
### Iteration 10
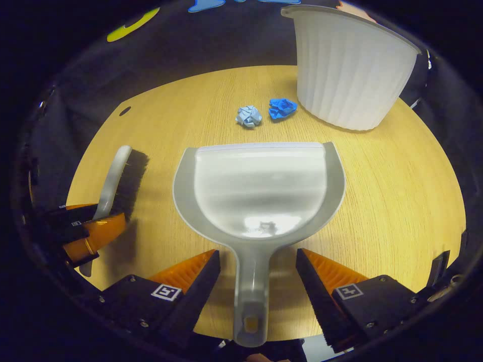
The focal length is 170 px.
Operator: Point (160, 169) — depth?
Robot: The camera is 25.4 cm from point (160, 169).
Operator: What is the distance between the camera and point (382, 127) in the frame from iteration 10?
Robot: 21.8 cm or so.

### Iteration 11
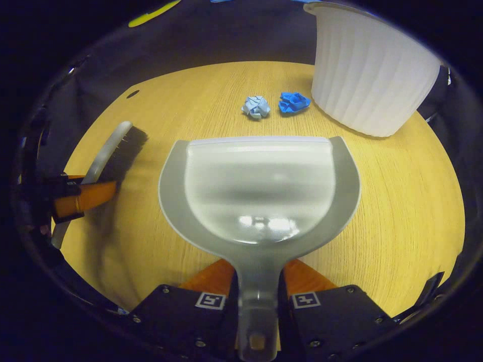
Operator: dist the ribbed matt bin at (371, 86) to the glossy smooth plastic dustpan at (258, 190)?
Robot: Roughly 21.0 cm in a straight line.
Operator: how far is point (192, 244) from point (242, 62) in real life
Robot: 53.3 cm or so.

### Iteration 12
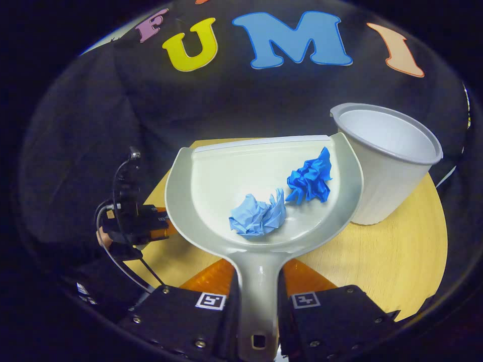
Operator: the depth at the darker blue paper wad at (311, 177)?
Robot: 16.1 cm or so.
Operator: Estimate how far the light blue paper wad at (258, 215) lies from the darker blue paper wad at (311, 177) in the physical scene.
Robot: It comes to 7.4 cm.

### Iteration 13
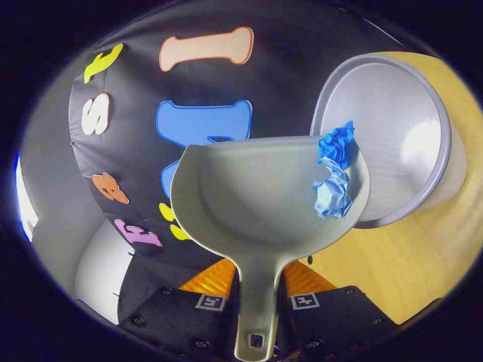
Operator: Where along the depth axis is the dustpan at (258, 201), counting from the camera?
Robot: I'd say 17.7 cm.
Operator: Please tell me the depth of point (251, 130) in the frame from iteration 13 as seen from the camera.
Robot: It's roughly 49.7 cm from the lens.
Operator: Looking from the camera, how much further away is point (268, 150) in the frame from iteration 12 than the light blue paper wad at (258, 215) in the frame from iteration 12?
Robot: About 3.4 cm further away.
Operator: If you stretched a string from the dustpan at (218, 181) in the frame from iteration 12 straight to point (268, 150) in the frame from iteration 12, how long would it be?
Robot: Just about 7.9 cm.
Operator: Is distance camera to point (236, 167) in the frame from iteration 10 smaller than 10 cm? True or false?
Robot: false
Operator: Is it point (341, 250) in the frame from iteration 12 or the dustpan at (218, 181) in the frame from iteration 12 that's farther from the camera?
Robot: Point (341, 250) in the frame from iteration 12 is the farther one.
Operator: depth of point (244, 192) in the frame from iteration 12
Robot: Looks like 19.4 cm.
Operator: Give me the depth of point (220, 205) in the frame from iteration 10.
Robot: 20.0 cm from the camera.
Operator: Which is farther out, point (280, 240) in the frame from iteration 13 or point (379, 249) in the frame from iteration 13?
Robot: I think point (379, 249) in the frame from iteration 13.
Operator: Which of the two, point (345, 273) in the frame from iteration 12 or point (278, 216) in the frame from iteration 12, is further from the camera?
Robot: Point (345, 273) in the frame from iteration 12 is more distant.
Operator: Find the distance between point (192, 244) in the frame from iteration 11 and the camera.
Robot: About 12.5 cm.
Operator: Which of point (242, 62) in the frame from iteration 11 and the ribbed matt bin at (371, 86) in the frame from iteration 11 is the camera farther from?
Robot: The more distant is point (242, 62) in the frame from iteration 11.
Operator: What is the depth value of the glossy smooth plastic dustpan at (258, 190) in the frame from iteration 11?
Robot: About 17.0 cm from the camera.
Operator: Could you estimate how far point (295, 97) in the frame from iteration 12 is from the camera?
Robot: 37.3 cm or so.
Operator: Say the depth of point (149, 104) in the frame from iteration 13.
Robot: It's roughly 50.3 cm from the lens.
